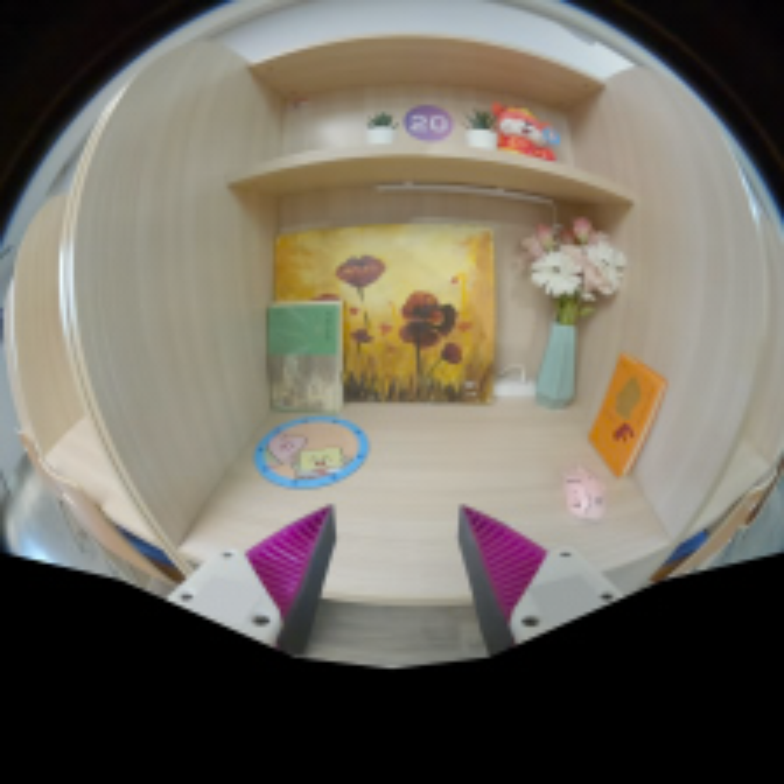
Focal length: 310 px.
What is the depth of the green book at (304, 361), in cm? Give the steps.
Real span ≈ 23.8 cm
Edges: (304, 302), (304, 411)
Apparent span = 411 - 302 = 109 px
Distance = focal length * real span / apparent span = 310 * 23.8 / 109 = 67.7 cm
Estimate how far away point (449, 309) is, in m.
0.629
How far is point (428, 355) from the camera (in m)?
0.658
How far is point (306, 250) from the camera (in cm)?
62.5
